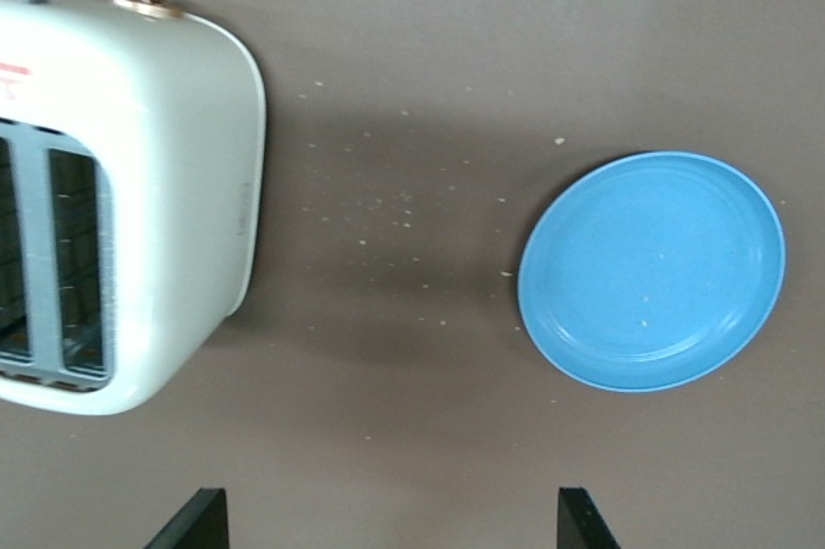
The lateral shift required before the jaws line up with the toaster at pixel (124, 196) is 0.138 metres to the left.
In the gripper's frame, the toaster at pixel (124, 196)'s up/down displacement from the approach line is 0.097 metres up.
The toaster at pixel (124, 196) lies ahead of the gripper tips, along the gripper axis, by 0.114 metres.
